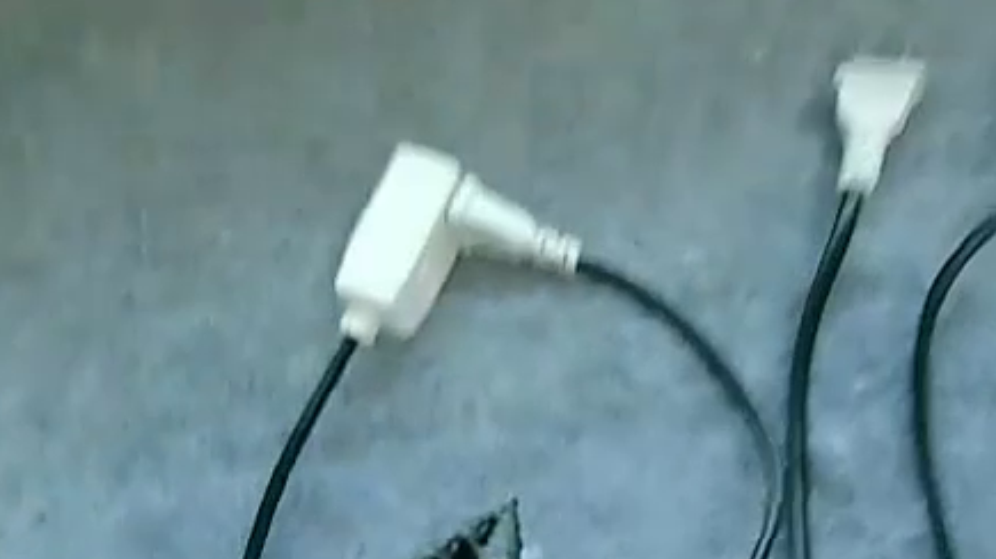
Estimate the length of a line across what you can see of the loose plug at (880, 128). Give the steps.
True size ~ 3.3 cm
Opposite edges: (880, 58), (880, 175)
Size in the image = 175 - 58 = 117 px
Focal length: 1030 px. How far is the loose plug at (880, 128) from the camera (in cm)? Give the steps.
Depth = focal length * true size / size in the image = 1030 * 3.3 / 117 = 29.1 cm
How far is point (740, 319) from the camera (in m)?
0.270
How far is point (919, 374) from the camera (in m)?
0.247
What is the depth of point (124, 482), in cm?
30.0
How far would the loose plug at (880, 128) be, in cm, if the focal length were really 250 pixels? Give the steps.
Depth = focal length * true size / size in the image = 250 * 3.3 / 117 = 7.1 cm
